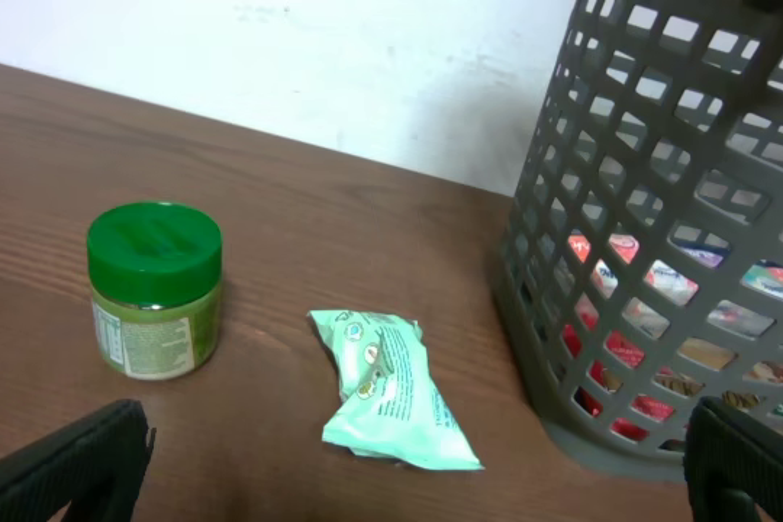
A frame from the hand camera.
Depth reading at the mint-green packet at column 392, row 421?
24.0 cm
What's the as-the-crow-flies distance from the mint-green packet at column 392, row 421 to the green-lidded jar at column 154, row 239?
15.4 cm
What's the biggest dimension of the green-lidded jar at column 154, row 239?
9.9 cm
